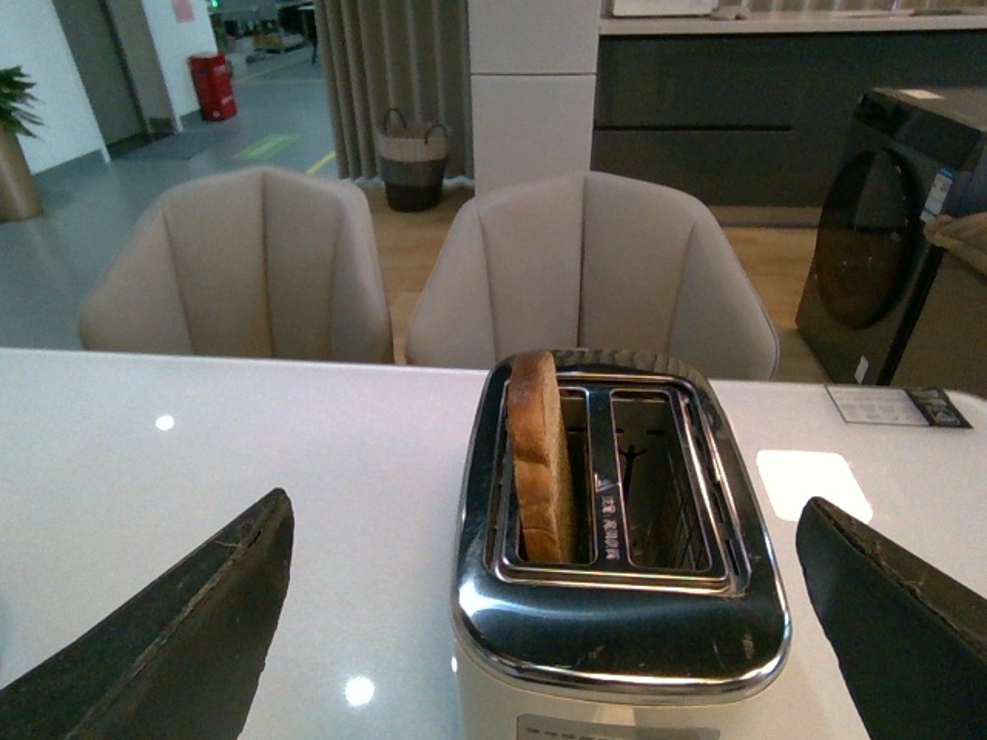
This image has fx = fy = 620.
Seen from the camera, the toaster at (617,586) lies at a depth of 10.7 inches.
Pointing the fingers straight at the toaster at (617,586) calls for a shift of 1.8 inches to the right and 5.8 inches down.
